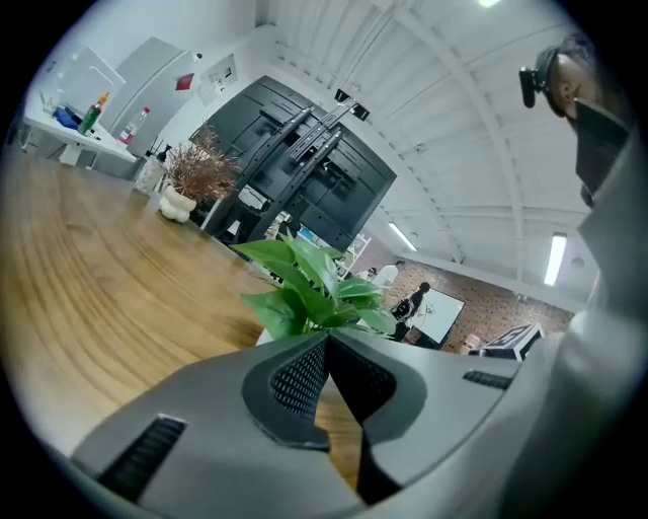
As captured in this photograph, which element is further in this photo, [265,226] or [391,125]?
[391,125]

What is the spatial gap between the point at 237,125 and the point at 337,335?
1.078 meters

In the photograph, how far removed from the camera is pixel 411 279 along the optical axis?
12.650 ft

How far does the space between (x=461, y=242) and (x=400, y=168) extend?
2.153 meters

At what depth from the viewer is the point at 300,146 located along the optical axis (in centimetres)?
66.1

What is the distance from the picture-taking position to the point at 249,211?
1.524 m

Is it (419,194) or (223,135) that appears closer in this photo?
(223,135)

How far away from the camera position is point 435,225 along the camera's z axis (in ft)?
8.422

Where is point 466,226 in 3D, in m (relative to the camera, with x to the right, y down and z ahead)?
(2.630, -0.585, 2.228)

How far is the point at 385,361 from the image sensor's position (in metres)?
0.064

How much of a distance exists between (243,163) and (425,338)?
357.7 cm

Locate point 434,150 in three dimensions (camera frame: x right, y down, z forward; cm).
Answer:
(147.5, -144.6, 154.4)

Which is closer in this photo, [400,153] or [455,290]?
[400,153]

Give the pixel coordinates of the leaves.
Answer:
(301, 287)

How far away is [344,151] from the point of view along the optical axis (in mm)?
720

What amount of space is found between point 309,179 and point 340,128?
422 mm

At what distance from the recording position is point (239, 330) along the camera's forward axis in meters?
0.208

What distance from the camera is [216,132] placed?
600 millimetres
